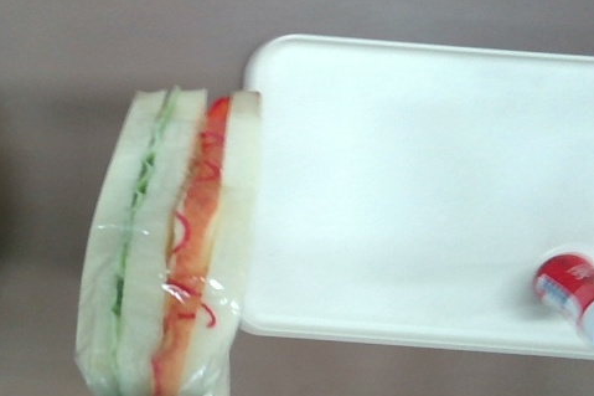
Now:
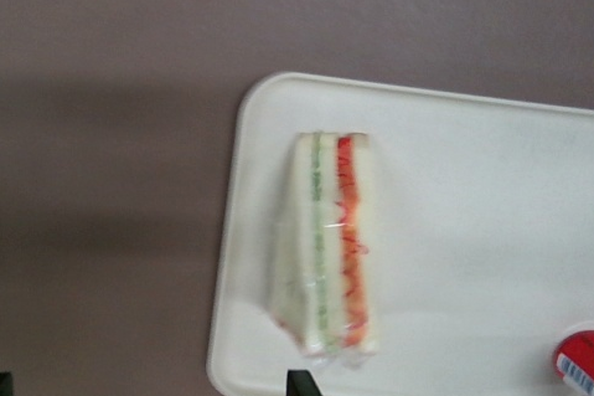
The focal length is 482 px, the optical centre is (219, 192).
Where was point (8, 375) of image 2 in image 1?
on the gripper
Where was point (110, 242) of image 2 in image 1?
hidden
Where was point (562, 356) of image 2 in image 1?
[541, 278]
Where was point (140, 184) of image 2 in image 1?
hidden
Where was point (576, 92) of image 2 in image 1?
[542, 39]
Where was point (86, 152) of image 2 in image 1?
[112, 116]
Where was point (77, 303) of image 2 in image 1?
hidden
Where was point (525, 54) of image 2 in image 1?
[496, 7]
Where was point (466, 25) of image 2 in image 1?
out of view
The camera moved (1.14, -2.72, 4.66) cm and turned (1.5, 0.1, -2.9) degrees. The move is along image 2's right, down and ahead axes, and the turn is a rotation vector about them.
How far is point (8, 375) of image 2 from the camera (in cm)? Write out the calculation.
Match in image 1: it moves with the camera, so can't triangulate
Depth by eye ≈ 14.2 cm
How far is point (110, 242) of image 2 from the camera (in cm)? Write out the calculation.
Match in image 1: hidden, so can't triangulate
Depth by eye ≈ 37.0 cm
